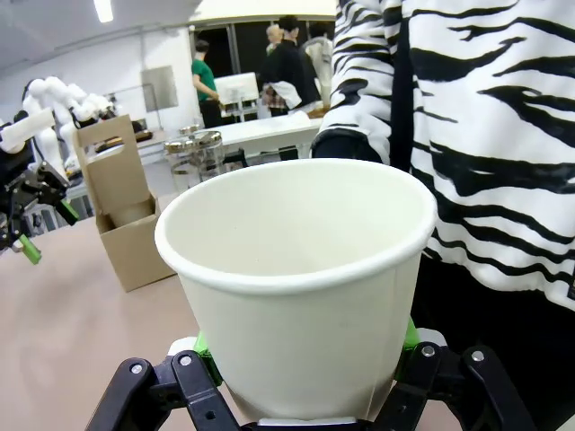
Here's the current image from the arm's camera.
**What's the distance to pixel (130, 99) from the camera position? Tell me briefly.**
The depth is 546 cm.

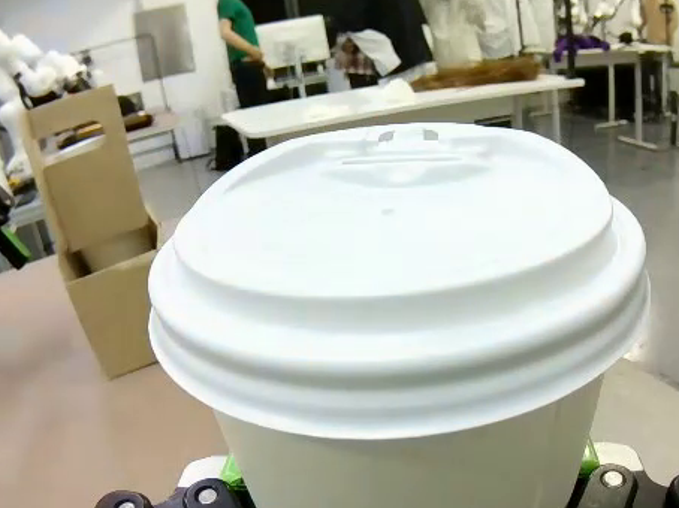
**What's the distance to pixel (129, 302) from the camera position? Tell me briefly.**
The depth is 41 cm.

